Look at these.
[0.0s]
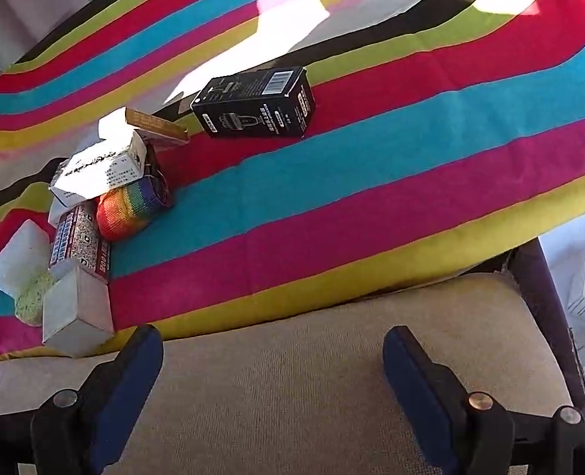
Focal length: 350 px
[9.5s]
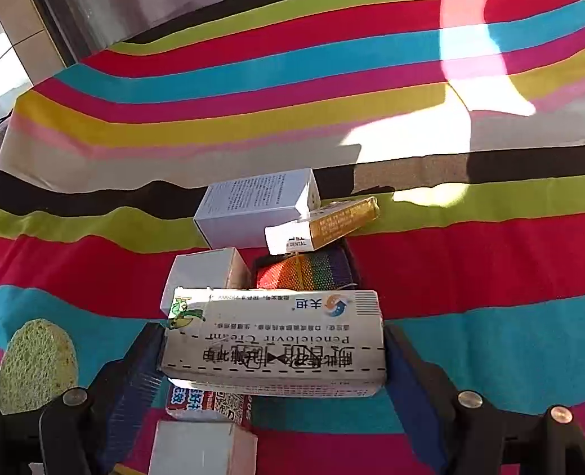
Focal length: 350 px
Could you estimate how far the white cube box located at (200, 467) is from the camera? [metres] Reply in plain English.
I'd estimate 0.115 m.
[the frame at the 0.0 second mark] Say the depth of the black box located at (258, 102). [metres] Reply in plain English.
0.217 m, roughly.
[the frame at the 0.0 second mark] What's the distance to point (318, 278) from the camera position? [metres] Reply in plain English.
About 0.174 m from the camera.
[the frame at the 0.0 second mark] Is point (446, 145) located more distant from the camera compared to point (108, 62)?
No.
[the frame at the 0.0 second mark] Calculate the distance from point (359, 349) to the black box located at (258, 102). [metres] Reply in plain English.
Roughly 0.165 m.
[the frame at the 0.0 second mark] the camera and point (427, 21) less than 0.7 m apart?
Yes.
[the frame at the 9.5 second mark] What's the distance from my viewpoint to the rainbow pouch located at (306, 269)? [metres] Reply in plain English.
Looks like 0.178 m.
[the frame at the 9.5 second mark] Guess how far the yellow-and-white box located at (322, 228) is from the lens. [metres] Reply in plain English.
0.180 m.
